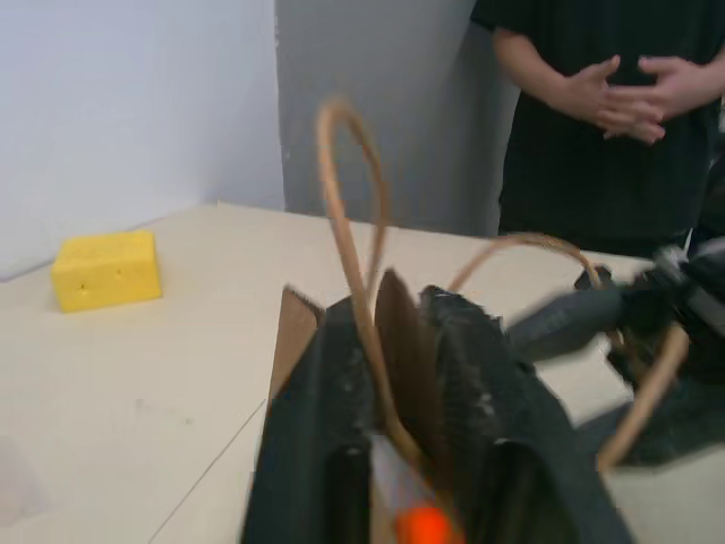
Operator: Distance, point (470, 313) to point (595, 93), in mm? A rough figure will do. Say it as you would aloud.
Robot: Eight hundred one millimetres.
Operator: Is there a person in this image? Reply YES or NO.
Robot: YES.
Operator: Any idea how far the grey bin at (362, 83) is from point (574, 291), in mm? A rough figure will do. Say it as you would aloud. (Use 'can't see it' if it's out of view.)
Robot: can't see it
